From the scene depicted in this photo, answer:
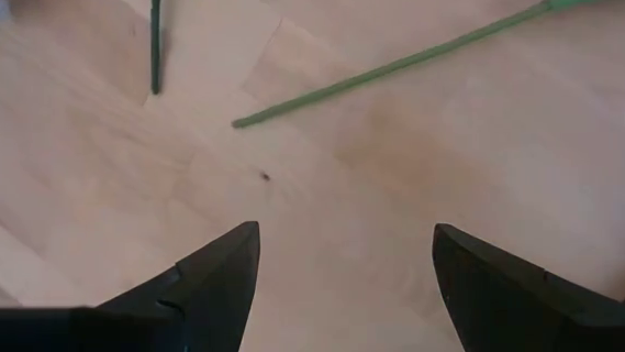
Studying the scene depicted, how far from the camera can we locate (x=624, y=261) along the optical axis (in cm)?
17.8

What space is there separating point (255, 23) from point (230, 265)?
0.543 ft

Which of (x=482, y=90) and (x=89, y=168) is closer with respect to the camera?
(x=482, y=90)

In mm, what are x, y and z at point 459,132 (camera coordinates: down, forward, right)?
(-23, 187, 78)

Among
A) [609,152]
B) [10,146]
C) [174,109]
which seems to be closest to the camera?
[609,152]

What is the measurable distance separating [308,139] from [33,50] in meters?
0.20

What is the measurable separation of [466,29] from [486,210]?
0.312ft

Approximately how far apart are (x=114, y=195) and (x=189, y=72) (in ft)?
0.32

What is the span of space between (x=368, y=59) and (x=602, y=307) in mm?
158

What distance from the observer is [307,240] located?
0.21 m

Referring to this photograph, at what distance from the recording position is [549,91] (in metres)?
0.17

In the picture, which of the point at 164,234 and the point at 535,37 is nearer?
the point at 535,37

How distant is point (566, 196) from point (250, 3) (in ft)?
0.65

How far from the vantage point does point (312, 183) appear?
0.684 ft

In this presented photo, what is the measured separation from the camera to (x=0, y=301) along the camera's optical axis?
27.8 centimetres

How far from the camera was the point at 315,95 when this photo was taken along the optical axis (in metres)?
0.20

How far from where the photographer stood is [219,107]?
8.46 inches

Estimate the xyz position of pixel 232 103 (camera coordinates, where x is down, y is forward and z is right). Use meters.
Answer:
(-0.043, 0.213, -0.048)

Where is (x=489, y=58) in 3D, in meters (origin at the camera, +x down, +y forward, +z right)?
(-0.060, 0.179, 0.090)

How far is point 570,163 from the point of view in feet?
0.58

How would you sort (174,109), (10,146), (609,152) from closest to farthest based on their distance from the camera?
(609,152) < (174,109) < (10,146)

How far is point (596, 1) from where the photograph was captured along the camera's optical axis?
0.17 meters

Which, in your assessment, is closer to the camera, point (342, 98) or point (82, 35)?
point (342, 98)
